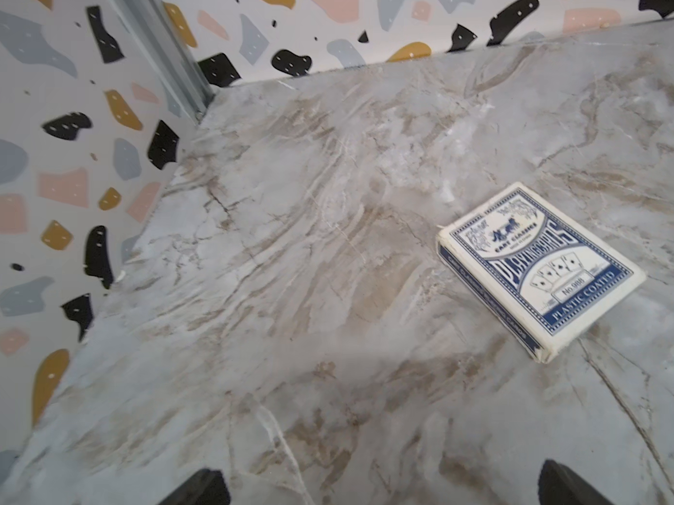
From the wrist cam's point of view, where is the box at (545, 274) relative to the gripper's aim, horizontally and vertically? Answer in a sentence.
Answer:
To face the box head-on, the hand should translate 8.6 cm to the right and 2.0 cm up.
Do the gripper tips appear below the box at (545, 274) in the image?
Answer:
Yes.
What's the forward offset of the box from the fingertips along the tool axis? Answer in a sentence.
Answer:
In the pointing direction, the distance still to close between the jaws and the box is 9.8 cm.
